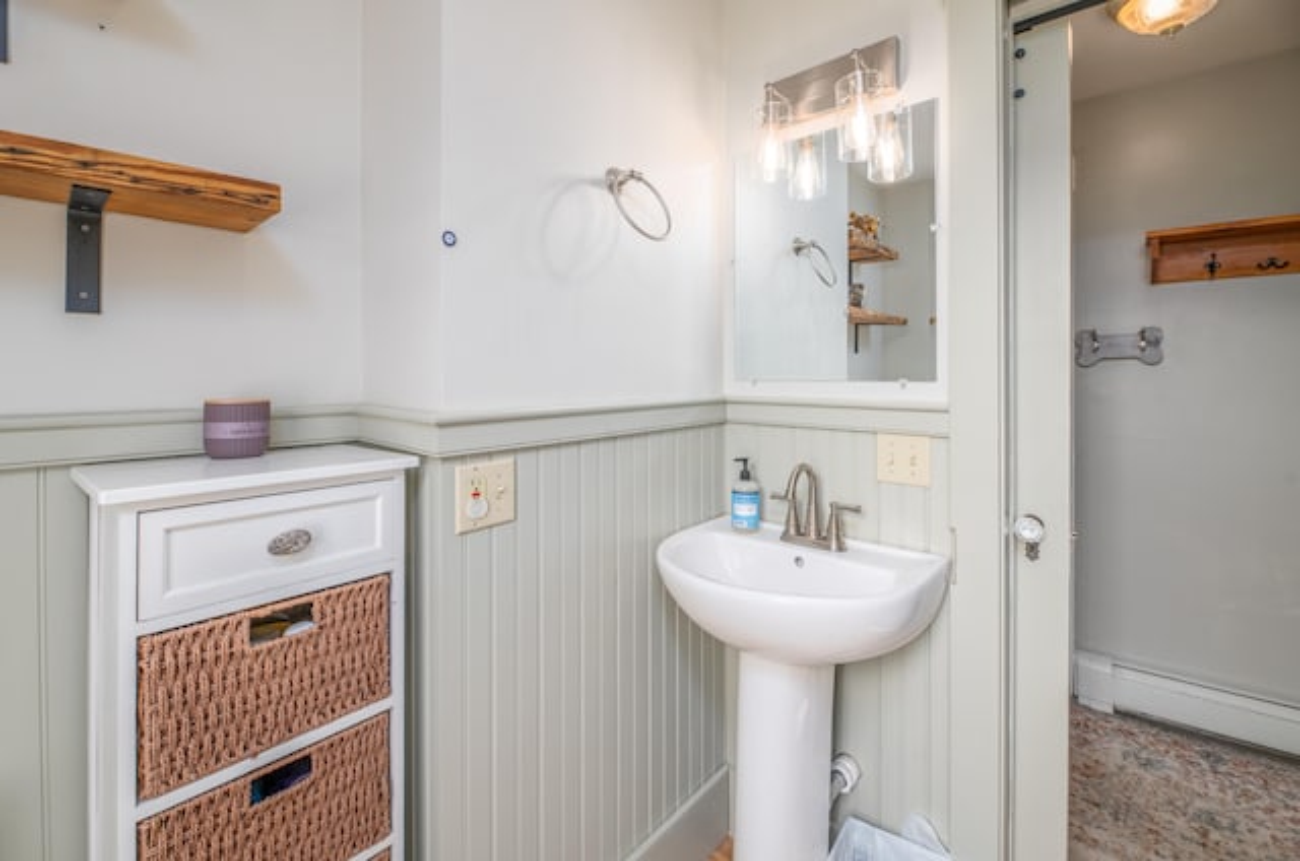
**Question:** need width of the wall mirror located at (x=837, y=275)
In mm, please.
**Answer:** 499

